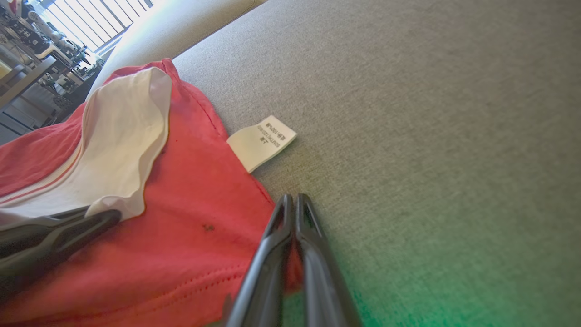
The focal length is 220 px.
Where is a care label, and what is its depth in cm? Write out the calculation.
Location: (261, 141)
Edges: (237, 157), (283, 123)
Apparent span = sqrt((283 - 237)^2 + (157 - 123)^2) = 57 px
Physical span: about 3.0 cm
Distance = focal length * physical span / apparent span = 220 * 3.0 / 57 = 11.6 cm
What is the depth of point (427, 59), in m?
0.111
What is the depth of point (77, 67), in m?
2.184
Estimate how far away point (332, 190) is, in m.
0.095
